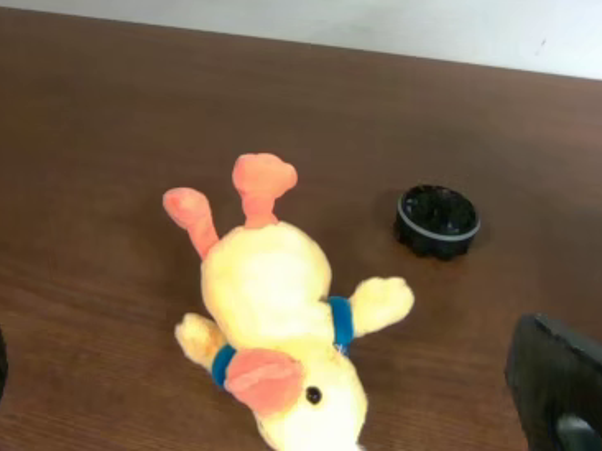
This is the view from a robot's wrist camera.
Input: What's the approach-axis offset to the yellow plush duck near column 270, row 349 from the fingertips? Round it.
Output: It's 4in.
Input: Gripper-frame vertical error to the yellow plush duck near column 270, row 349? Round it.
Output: You'd move 4in down.
